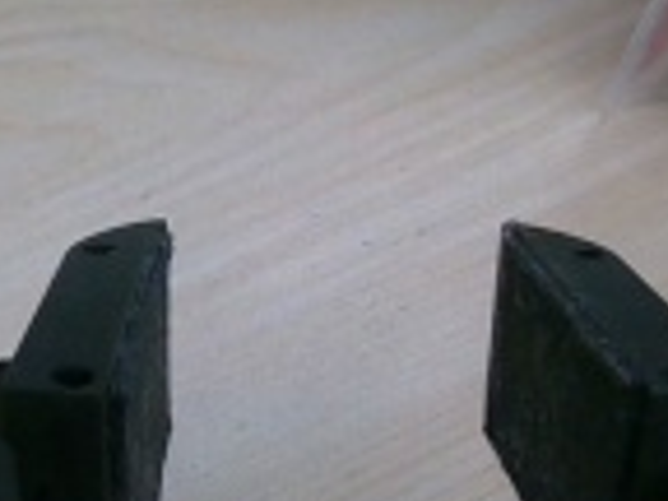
does point column 173, row 178 exceed 10 inches in distance from the camera
Answer yes or no.
=> no
Am I right that point column 252, row 447 is closer to the camera than point column 600, row 211, or not? Answer yes or no.
=> yes
Using depth, how far is point column 554, row 322 from point column 252, row 447 in inches?
=> 2.7 inches
How far is it from point column 600, row 211 over to point column 215, row 132 in inches?
=> 2.9 inches
From where this photo was taken, how far away is point column 160, row 164 in inches?
=> 7.0 inches
Is point column 271, row 211 or is point column 554, row 322 the farther one from the camera?
=> point column 271, row 211
What distance separates point column 215, row 132 from the camera in inches?
=> 7.2 inches
